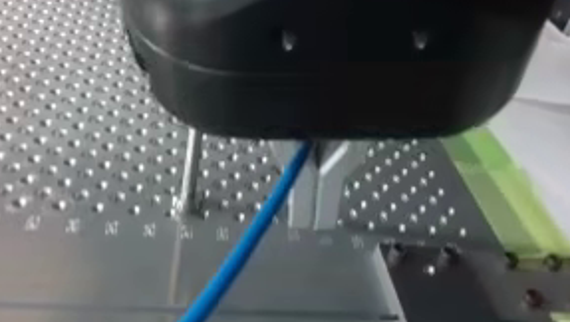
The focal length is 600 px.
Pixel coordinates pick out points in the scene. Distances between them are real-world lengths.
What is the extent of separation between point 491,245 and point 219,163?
0.581ft

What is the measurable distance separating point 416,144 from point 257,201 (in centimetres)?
15.4

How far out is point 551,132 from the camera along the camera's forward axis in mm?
524

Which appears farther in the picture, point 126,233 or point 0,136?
point 0,136

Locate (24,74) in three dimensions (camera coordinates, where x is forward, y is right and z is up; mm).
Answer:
(429, -185, 61)

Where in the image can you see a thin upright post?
(189, 173)

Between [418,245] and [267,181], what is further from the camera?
[267,181]

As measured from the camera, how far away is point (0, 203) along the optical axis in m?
0.318

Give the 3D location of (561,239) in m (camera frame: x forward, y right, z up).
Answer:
(0.392, 0.177, -0.051)

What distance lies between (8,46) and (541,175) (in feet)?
1.351

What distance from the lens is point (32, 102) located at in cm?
40.2

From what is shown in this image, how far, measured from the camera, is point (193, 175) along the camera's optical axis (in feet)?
1.098

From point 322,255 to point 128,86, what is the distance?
20.6 centimetres

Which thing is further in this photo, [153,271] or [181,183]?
[181,183]

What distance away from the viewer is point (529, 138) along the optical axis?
1.660ft

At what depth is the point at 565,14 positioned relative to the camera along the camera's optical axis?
2.920 feet

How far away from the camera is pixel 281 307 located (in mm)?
298

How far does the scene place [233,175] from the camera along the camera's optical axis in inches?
15.04
